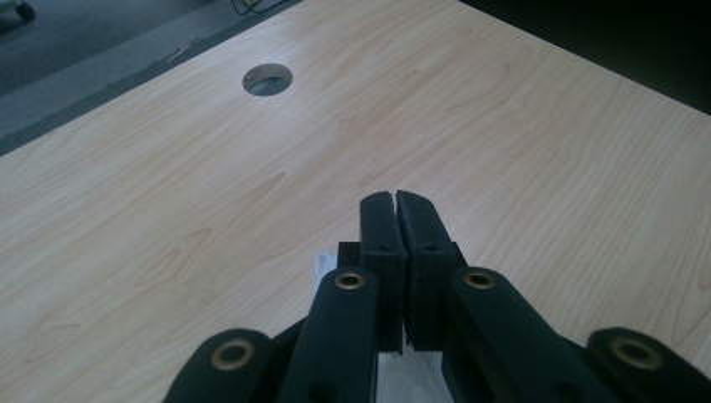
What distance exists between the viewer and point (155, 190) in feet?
0.948

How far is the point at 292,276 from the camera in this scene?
25.0 cm

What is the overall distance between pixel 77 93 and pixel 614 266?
152.7 cm

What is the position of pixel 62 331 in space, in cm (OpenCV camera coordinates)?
(-18.8, 8.3, 23.1)

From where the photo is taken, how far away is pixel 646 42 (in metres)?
0.387

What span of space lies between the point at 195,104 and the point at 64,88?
4.109 ft

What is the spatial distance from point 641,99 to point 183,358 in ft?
1.439

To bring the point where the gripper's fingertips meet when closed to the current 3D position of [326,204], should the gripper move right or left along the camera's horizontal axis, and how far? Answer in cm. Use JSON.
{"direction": "left", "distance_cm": 3.3}

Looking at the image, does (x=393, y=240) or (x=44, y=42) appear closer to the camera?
(x=393, y=240)

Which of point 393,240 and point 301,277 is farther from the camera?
point 301,277

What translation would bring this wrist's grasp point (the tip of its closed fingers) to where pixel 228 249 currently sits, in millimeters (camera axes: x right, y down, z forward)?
(-101, 27, 148)

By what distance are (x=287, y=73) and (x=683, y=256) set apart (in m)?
0.362

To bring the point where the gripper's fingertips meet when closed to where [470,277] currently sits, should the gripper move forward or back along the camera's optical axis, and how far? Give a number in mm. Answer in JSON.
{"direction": "back", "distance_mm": 41}

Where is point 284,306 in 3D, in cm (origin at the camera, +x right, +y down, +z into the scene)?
(-4.7, 6.9, 23.9)

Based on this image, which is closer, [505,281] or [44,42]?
[505,281]

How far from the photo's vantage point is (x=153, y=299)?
0.792 ft

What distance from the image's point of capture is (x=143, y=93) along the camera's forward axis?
1.149 feet

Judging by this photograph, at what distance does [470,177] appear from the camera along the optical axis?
294 mm

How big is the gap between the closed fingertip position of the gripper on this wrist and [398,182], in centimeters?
18.2

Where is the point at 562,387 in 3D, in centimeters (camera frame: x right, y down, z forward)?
(2.7, 2.4, 4.7)

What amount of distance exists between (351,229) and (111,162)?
21.3 centimetres

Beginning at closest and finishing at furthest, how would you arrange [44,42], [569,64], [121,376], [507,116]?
[121,376] < [507,116] < [569,64] < [44,42]

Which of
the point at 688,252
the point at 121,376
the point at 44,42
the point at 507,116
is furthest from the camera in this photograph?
the point at 44,42

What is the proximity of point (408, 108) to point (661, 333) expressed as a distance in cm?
24.8

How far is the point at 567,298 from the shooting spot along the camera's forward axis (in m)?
0.240

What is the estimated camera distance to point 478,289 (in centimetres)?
6.7

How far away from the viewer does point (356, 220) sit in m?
0.273
